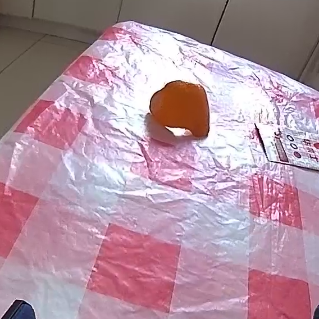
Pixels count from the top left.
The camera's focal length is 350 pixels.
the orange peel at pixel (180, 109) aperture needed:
6.2 centimetres
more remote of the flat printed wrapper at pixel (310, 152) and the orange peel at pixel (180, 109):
The flat printed wrapper
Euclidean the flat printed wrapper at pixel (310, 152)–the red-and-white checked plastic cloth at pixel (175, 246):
23.7 centimetres
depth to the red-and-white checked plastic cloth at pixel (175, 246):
25.1 centimetres
